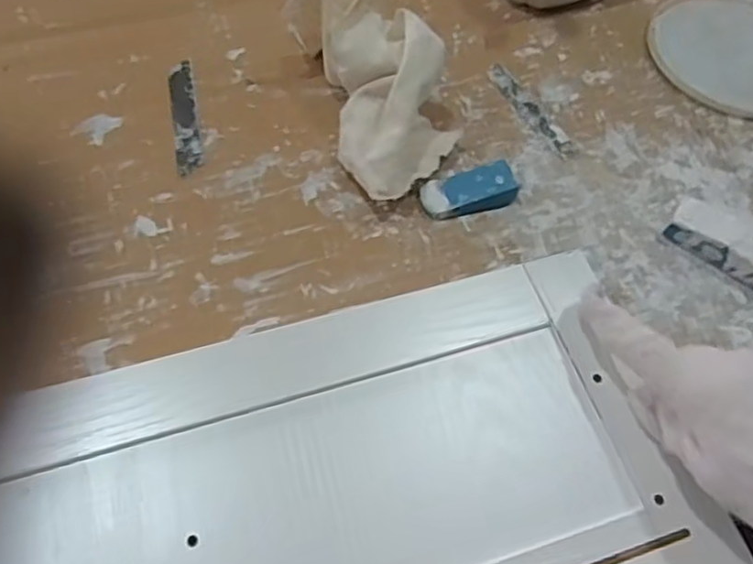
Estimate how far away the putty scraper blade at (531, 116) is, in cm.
46.8
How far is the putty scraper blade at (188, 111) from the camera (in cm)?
44.5
